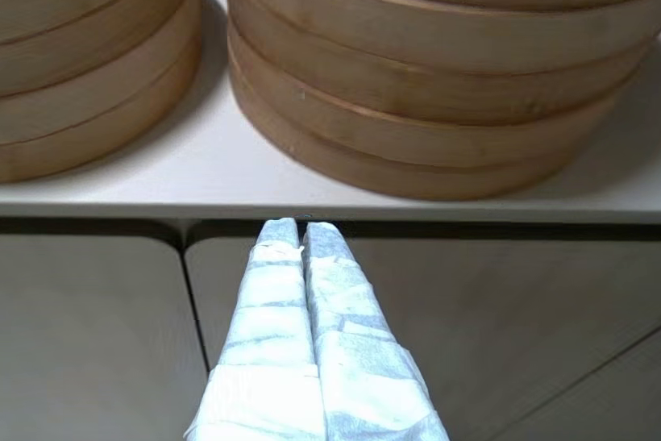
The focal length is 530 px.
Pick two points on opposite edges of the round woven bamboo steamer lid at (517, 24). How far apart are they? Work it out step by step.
Actual size: about 19.8 cm
Opposite edges: (273, 8), (656, 34)
Size in the image = sqrt((656 - 273)^2 + (34 - 8)^2) = 384 px
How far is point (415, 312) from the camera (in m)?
0.474
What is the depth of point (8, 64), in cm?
28.6
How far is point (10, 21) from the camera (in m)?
0.267
